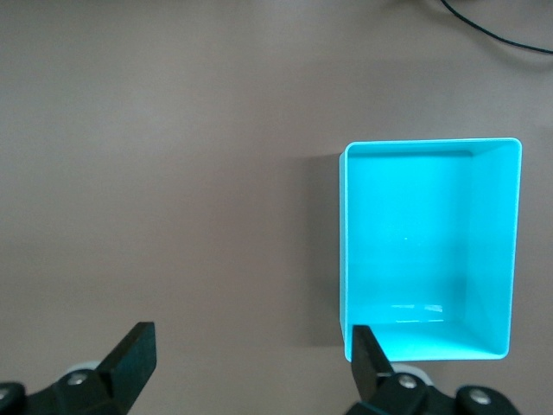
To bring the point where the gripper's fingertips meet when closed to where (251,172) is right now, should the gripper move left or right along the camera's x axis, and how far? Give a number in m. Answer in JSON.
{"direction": "left", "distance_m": 0.034}

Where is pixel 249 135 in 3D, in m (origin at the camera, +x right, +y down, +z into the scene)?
(-0.048, -0.121, 0.552)

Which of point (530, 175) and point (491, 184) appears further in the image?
point (530, 175)

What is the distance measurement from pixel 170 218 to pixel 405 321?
450 millimetres

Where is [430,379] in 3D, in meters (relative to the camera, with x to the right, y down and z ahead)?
(0.277, 0.310, 0.603)

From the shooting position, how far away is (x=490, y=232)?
0.52 meters

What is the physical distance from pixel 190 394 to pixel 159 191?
1.236 ft

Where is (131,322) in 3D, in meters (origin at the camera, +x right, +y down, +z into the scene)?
(-0.263, 0.203, 0.595)

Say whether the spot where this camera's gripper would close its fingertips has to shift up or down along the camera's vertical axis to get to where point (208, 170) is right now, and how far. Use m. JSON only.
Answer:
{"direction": "up", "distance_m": 0.124}

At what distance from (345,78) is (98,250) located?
0.51 m

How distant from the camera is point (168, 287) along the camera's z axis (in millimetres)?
586

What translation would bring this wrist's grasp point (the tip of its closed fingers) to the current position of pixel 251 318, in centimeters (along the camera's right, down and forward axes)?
(-3.7, 13.5, 42.8)

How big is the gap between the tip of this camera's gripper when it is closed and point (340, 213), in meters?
0.42

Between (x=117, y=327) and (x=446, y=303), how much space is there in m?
0.59

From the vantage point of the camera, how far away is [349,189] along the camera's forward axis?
22.13 inches

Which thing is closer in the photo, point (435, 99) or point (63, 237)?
point (435, 99)

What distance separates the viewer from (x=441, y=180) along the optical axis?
0.56 meters

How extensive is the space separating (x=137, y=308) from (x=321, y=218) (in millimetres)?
362

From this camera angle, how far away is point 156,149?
21.93 inches

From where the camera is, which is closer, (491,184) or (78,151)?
(491,184)

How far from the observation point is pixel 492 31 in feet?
1.73

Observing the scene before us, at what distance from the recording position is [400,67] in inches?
21.13

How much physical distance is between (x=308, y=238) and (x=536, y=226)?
39.0 cm

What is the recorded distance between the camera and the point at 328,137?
552mm

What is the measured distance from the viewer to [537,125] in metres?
0.55
